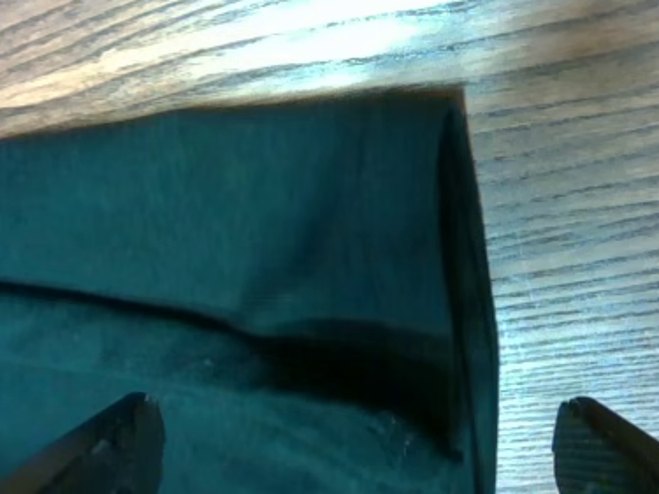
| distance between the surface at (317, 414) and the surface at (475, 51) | 0.12 metres |
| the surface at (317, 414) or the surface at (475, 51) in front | the surface at (475, 51) |
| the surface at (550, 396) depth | 0.17 metres |
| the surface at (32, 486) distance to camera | 0.07 metres |
